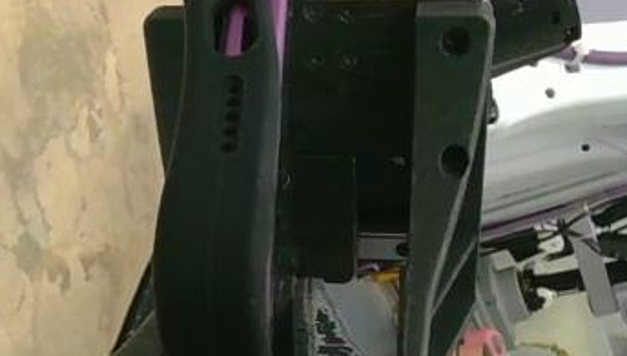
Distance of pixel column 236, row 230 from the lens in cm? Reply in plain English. Roughly 8.3 cm from the viewpoint.
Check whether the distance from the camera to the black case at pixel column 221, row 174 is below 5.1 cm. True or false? False
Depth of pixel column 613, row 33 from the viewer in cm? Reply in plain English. It's about 41.8 cm away.
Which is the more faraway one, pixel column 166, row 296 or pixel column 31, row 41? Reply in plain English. I'd go with pixel column 31, row 41.
